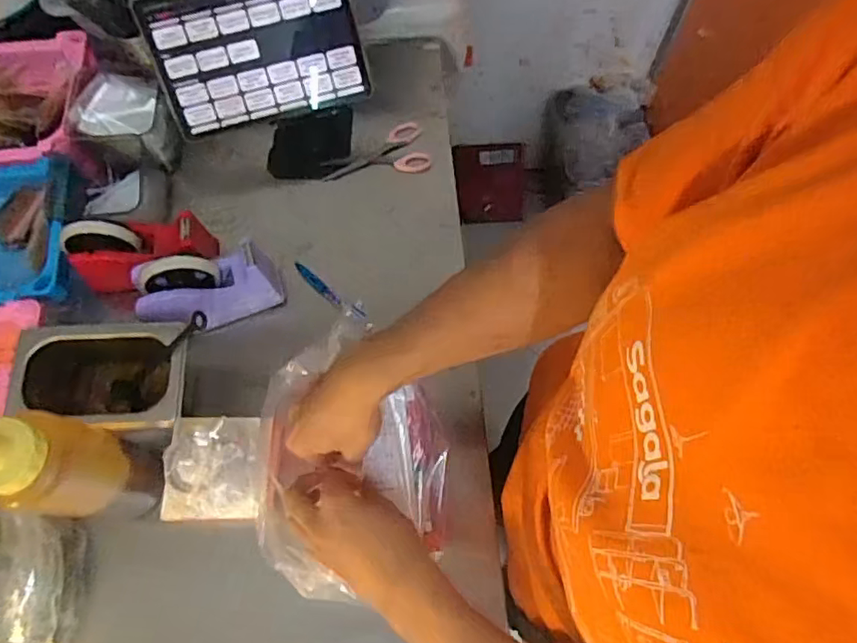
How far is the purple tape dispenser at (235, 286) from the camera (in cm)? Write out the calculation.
Edge pixels: (138, 318), (265, 254)
Real size across the line of sight: about 17.1 cm
Size in pixels = sqrt((265 - 138)^2 + (318 - 254)^2) = 142 px
Focal length: about 590 px
Distance = focal length * real size / size in pixels = 590 * 17.1 / 142 = 71.0 cm
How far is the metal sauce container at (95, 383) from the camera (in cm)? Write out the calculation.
Edge pixels: (11, 374), (185, 374)
Real size across the line of sight: about 19.3 cm
Size in pixels = 185 - 11 = 174 px
Distance = focal length * real size / size in pixels = 590 * 19.3 / 174 = 65.4 cm
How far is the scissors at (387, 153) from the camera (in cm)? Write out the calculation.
Edge pixels: (321, 178), (429, 170)
Real size across the line of sight: about 15.5 cm
Size in pixels = sqrt((429 - 321)^2 + (178 - 170)^2) = 108 px
Distance = focal length * real size / size in pixels = 590 * 15.5 / 108 = 84.7 cm
